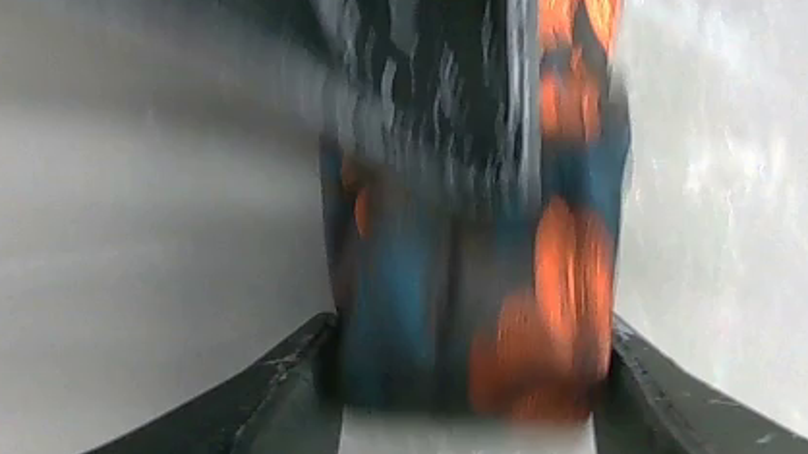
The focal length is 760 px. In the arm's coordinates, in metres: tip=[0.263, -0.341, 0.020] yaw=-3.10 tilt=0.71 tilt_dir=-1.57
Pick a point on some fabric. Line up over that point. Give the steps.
Fabric: at (474, 315)
Spot straight below the gripper: (465, 332)
Error right in the image: about 0.000 m
Error up in the image: about 0.012 m
Image right, in the arm's axes = (cos(yaw), sin(yaw)) = (cos(-3.10), sin(-3.10)) = (-0.999, -0.042)
Image up, in the arm's axes = (-sin(yaw), cos(yaw)) = (0.042, -0.999)
Move = error right * image right + error up * image up = 0.000 * (-0.999, -0.042) + 0.012 * (0.042, -0.999) = (0.001, -0.012) m
Goal = tip + move = (0.263, -0.341) + (0.001, -0.012) = (0.264, -0.353) m
Length of the move = sqrt(0.001^2 + (-0.012)^2) = 0.012 m
Lined up before the move (within 0.02 m)? 0.012 < 0.02, so yes
